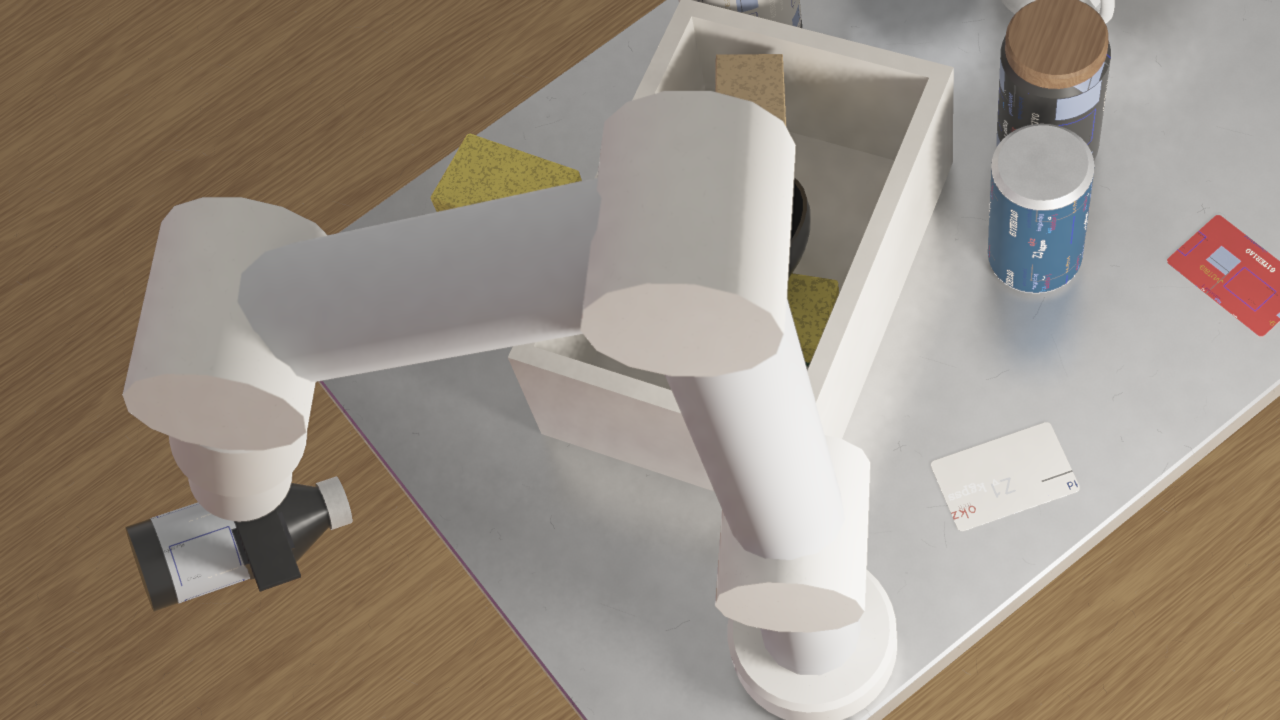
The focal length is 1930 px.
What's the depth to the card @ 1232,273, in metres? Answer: 1.34 m
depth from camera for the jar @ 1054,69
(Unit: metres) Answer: 1.28 m
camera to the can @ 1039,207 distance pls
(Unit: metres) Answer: 1.25 m
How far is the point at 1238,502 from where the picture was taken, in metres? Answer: 2.05 m
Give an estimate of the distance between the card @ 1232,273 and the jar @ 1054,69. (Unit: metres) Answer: 0.20 m
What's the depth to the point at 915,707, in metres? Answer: 2.00 m
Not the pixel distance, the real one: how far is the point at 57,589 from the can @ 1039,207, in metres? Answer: 1.37 m
